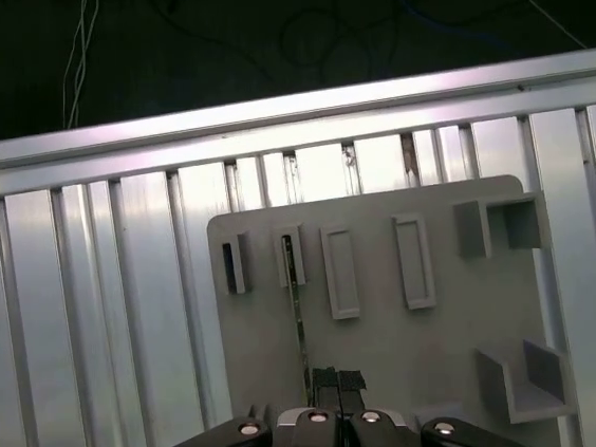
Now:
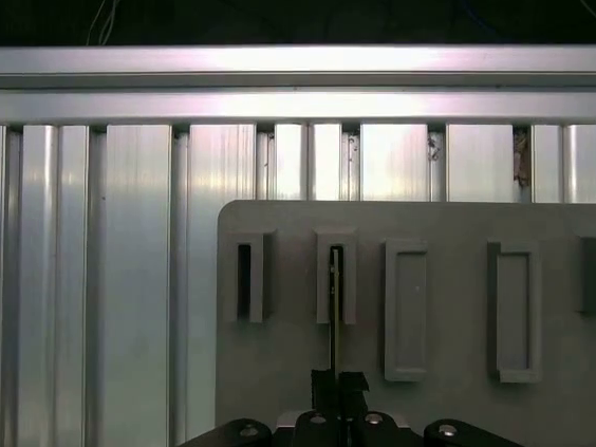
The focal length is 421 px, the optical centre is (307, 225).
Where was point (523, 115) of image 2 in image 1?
[404, 127]
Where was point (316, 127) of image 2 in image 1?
[264, 156]
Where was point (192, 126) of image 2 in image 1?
[179, 169]
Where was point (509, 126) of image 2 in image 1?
[397, 135]
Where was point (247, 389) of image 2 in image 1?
[245, 342]
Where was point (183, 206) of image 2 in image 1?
[181, 226]
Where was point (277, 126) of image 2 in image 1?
[237, 160]
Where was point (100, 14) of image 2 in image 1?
[72, 61]
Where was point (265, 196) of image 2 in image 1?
[237, 209]
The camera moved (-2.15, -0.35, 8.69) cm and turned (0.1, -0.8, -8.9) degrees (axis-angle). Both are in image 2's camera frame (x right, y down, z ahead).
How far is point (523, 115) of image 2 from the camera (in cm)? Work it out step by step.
Match in image 1: (404, 127)
Lens distortion: small
Corrected for the turn = (404, 127) rotated by (-0.1, 0.8, 8.9) degrees = (424, 144)
Shift in x = 424 - 523 = -99 px
Pixels from centre = 424 - 307 = 117 px
Depth = (focal length × move right - pixels from centre × move ahead) / shift = (421 × (-2.15) - 117 × 8.69) / (-99) = (-905.15 - 1016.73) / (-99) = -1921.88 / (-99) = 19.4 cm
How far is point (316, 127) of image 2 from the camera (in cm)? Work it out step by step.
Match in image 1: (264, 156)
Lens distortion: small
Corrected for the turn = (264, 156) rotated by (-0.1, 0.8, 8.9) degrees = (281, 151)
Shift in x = 281 - 316 = -35 px
Pixels from centre = 281 - 307 = -26 px
Depth = (focal length × move right - pixels from centre × move ahead) / shift = (421 × (-2.15) - (-26) × 8.69) / (-35) = (-905.15 - (-225.94)) / (-35) = -679.21 / (-35) = 19.4 cm
